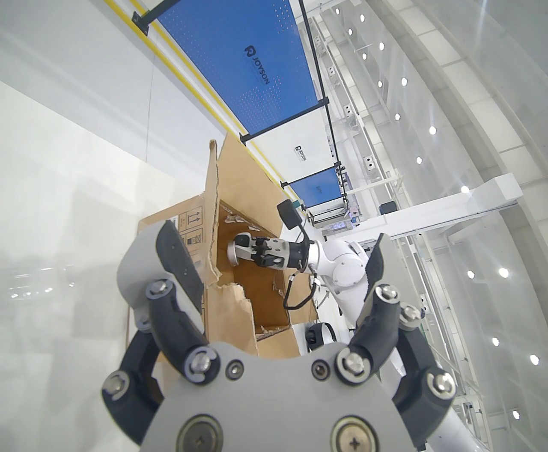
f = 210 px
Check if the surface at (374, 202) is closer to camera than the surface at (306, 102). (Y/N)
=> N
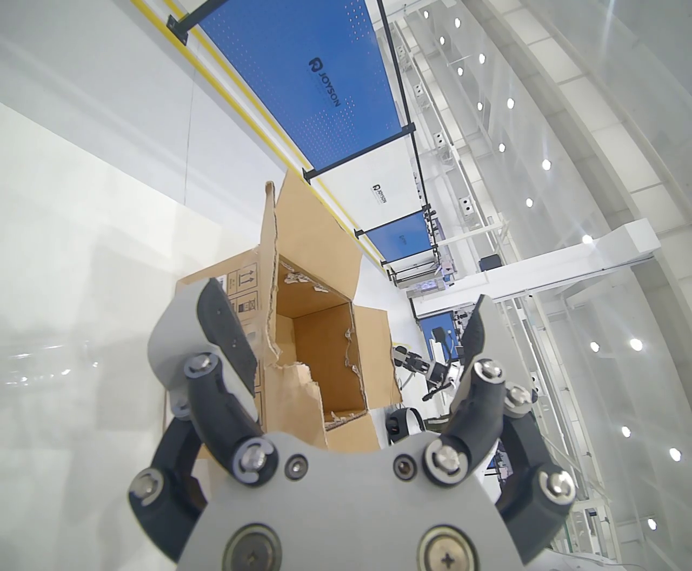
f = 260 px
Check if the surface at (177, 131) is closer to camera than the surface at (135, 364). (Y/N)
=> N
